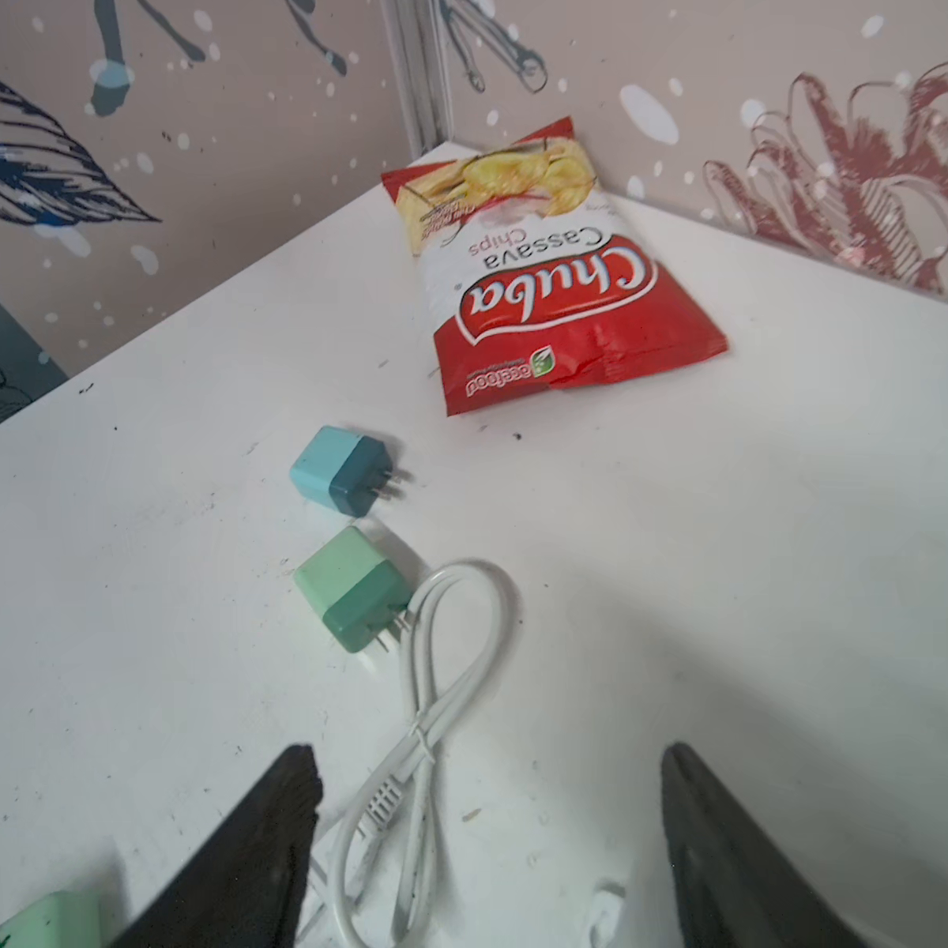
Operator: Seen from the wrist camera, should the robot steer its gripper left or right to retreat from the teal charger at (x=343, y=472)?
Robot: Right.
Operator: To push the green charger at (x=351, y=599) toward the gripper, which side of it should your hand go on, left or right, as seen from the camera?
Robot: Left.
